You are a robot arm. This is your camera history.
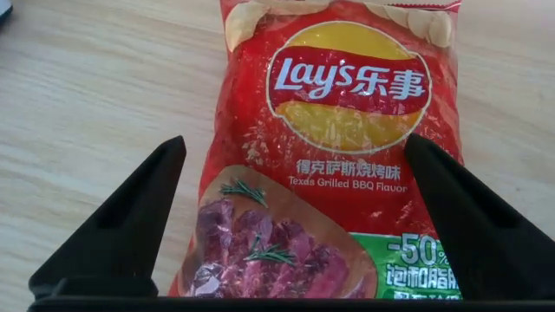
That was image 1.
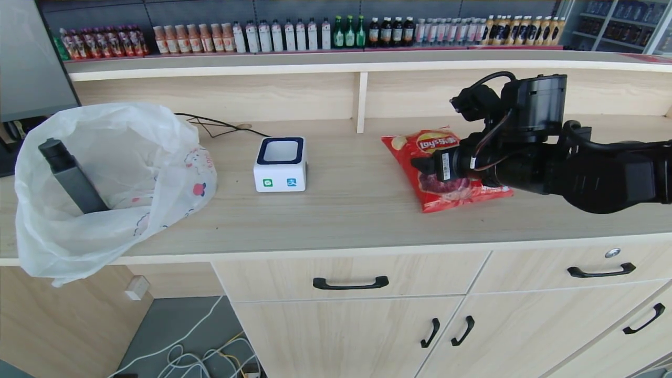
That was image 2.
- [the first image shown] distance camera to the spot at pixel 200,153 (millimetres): 189
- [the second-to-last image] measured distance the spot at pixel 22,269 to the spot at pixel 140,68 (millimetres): 147
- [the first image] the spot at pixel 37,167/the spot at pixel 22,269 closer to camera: spot at pixel 22,269
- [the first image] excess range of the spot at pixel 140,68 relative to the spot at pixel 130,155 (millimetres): 29
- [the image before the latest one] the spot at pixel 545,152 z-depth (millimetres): 201
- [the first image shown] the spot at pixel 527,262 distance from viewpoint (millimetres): 68
